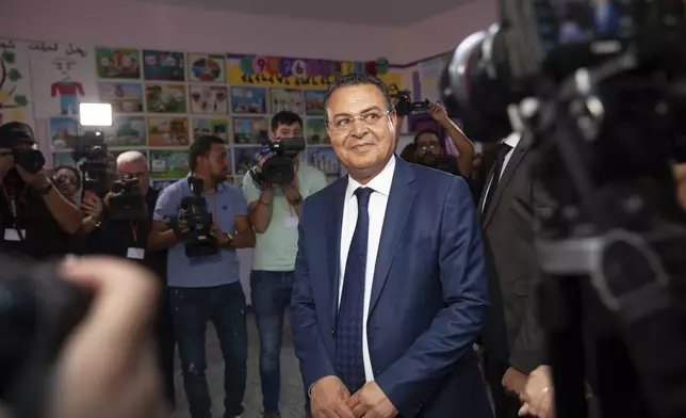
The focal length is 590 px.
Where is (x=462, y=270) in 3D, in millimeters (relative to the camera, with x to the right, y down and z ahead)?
(284, 145, 1404)

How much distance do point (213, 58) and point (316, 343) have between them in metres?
4.22

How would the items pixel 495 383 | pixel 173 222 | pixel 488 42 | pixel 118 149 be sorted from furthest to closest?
pixel 118 149, pixel 173 222, pixel 495 383, pixel 488 42

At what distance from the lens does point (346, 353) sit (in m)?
1.44

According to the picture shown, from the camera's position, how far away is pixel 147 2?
4910 mm

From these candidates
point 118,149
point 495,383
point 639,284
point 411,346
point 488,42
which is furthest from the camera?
point 118,149

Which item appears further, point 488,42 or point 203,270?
point 203,270

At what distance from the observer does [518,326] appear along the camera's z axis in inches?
62.7

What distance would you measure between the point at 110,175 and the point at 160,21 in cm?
268

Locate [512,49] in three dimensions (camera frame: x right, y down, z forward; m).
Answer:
(0.17, -0.16, 0.61)

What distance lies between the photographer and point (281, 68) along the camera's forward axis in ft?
18.1

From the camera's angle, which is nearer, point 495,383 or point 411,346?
point 411,346

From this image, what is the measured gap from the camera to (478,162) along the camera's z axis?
10.5 ft

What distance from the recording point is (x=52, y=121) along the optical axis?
15.1 ft

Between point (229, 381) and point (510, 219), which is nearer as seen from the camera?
point (510, 219)

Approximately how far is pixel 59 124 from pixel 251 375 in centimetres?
256

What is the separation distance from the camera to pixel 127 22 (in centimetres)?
488

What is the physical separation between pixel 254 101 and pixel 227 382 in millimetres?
3102

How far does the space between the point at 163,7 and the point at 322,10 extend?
1372 millimetres

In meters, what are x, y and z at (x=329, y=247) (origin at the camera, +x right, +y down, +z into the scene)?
(-0.03, 0.10, 1.51)

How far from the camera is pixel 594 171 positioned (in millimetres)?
534

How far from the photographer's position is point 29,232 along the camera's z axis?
2.42 m

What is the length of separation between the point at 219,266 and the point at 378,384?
162 centimetres
